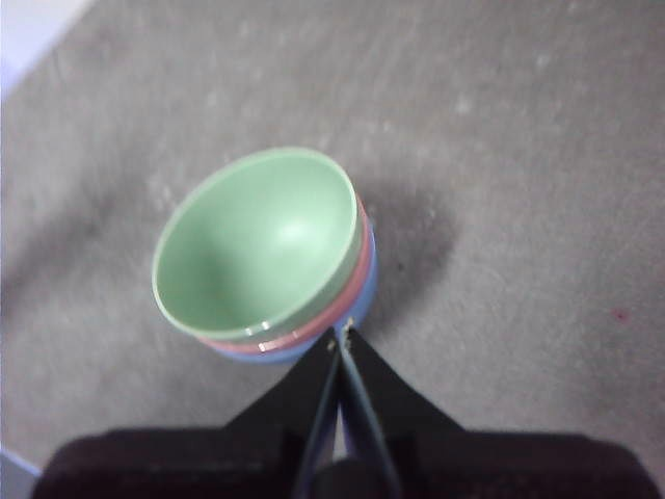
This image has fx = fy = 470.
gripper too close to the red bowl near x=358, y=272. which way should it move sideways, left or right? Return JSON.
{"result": "left"}
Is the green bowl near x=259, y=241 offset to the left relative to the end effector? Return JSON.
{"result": true}
